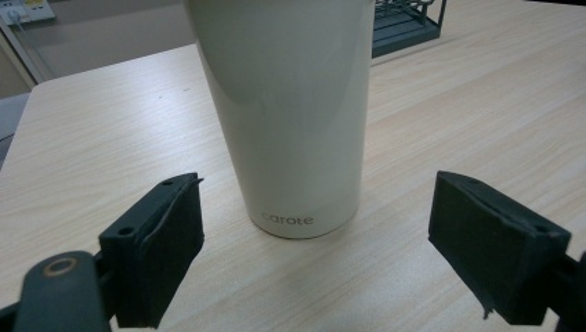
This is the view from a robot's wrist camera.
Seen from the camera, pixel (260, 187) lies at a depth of 6.6 in.
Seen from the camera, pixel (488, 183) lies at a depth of 8.2 in.
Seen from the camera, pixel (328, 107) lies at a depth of 5.3 in.
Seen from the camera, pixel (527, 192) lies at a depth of 7.8 in.
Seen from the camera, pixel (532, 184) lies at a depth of 8.0 in.
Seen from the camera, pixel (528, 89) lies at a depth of 11.9 in.
